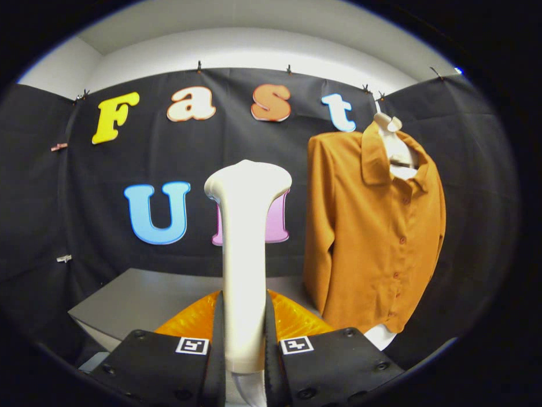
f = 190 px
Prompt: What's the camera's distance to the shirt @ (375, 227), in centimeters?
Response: The shirt @ (375, 227) sits about 34.8 centimeters away.

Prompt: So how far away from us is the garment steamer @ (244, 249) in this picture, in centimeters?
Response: It's 12.8 centimeters away.

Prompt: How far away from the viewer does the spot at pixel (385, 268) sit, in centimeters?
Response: That's 35.1 centimeters.

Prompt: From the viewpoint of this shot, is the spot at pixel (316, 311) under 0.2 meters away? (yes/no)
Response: no

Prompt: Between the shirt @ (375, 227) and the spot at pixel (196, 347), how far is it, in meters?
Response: 0.385 meters or so.

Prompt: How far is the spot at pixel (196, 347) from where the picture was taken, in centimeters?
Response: The depth is 5.2 centimeters.

